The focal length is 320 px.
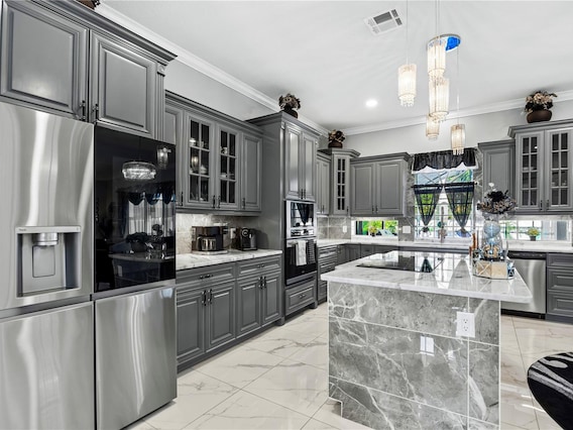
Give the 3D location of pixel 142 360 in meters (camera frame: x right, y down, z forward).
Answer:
(-0.95, 0.96, 2.10)

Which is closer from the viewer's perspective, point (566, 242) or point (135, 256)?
point (135, 256)

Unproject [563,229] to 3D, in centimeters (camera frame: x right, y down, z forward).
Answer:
(408, 22, 460)

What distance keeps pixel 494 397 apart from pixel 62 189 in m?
2.57

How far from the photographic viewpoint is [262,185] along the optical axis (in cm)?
416

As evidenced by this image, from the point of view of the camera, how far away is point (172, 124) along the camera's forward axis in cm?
305

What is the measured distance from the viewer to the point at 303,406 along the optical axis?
227 cm

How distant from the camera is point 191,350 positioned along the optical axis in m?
2.80

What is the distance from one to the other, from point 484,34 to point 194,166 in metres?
3.17

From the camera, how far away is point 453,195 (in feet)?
17.7

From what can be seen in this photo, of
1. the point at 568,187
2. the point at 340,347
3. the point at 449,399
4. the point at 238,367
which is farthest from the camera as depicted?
the point at 568,187

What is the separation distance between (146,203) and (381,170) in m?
4.54

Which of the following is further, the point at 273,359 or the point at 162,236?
the point at 273,359

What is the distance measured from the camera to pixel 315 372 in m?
2.75

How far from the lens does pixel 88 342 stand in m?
1.82

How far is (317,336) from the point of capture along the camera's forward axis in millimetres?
3605

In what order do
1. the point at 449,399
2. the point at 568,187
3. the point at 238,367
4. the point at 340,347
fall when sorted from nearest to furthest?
1. the point at 449,399
2. the point at 340,347
3. the point at 238,367
4. the point at 568,187

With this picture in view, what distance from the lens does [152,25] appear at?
2987 mm

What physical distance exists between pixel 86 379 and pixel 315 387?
5.26 feet

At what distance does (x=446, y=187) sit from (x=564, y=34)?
269cm

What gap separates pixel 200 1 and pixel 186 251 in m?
2.42

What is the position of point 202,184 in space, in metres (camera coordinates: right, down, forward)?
(-0.90, -0.33, 3.39)

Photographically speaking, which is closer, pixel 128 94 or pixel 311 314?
pixel 128 94
